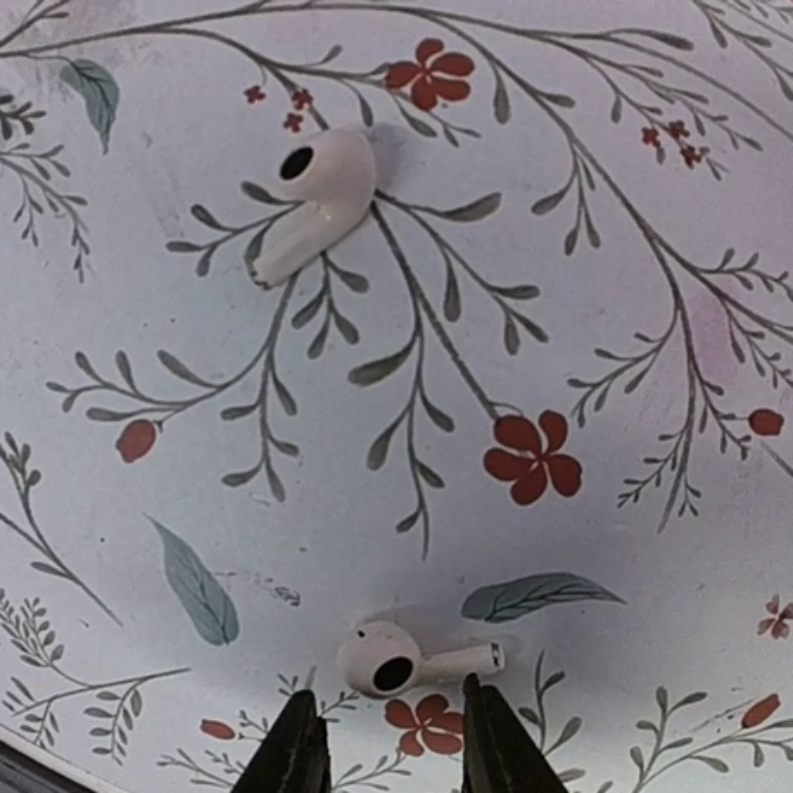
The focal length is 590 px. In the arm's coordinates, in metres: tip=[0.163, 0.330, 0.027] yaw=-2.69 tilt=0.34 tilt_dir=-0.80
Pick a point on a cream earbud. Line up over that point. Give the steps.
Cream earbud: at (327, 173)
Where the gripper would land: (396, 697)
Gap right in the image ~ -0.009 m
Gap up in the image ~ 0.089 m
Image right, in the arm's axes = (cos(yaw), sin(yaw)) = (cos(-2.69), sin(-2.69)) = (-0.900, -0.436)
Image up, in the arm's axes = (-sin(yaw), cos(yaw)) = (0.436, -0.900)
Move = gap right * image right + gap up * image up = -0.009 * (-0.900, -0.436) + 0.089 * (0.436, -0.900) = (0.047, -0.076) m
Goal = tip + move = (0.163, 0.330) + (0.047, -0.076) = (0.210, 0.254) m
Length of the move = sqrt(0.047**2 + (-0.076)**2) = 0.089 m
Lined up to begin with (within 0.02 m)? 0.089 >= 0.02, so no
